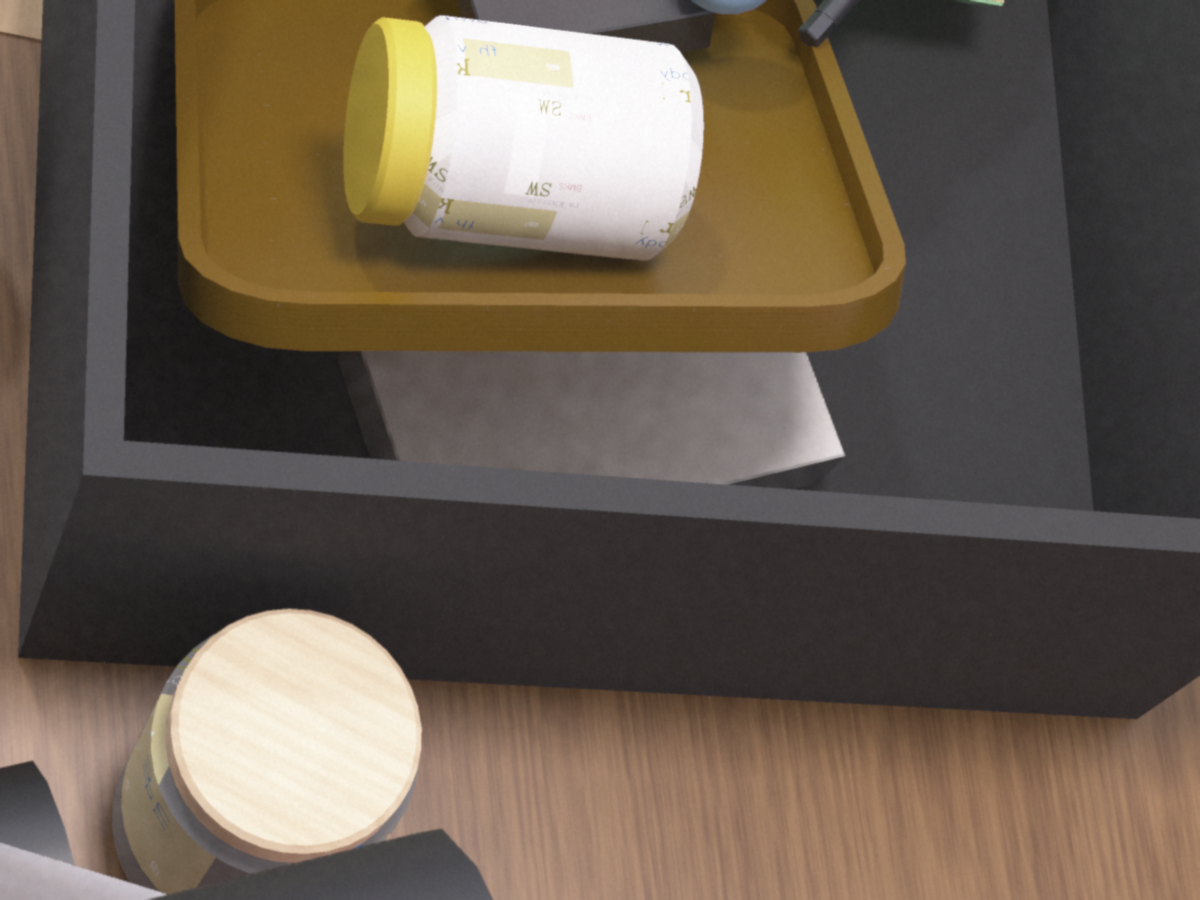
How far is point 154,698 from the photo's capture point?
1079mm

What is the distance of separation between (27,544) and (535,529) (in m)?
0.194

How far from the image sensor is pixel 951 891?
1131 mm

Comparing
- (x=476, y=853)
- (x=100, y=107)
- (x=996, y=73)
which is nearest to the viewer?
(x=100, y=107)

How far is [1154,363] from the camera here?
1155mm

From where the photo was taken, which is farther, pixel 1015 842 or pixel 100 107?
pixel 1015 842

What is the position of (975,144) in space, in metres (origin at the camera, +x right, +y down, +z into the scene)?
(0.143, -0.117, 1.242)

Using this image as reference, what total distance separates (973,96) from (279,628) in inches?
16.08

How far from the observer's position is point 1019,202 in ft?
4.061

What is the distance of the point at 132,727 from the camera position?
3.522ft

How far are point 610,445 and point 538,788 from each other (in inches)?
4.73

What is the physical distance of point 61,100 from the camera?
106.3 centimetres

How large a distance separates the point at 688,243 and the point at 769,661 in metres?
0.149

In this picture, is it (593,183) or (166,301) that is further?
(166,301)

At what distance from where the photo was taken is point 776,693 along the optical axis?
3.713 ft

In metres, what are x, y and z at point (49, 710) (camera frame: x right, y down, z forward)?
(-0.181, 0.086, 1.068)

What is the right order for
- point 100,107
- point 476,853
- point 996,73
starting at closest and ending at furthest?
1. point 100,107
2. point 476,853
3. point 996,73

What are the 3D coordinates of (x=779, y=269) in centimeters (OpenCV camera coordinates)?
(5.7, -5.8, 104.1)

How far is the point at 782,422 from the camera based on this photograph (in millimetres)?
1143

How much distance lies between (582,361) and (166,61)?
0.186 meters

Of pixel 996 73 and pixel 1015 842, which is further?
pixel 996 73

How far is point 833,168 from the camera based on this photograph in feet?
3.604

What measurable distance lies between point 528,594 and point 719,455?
131 millimetres
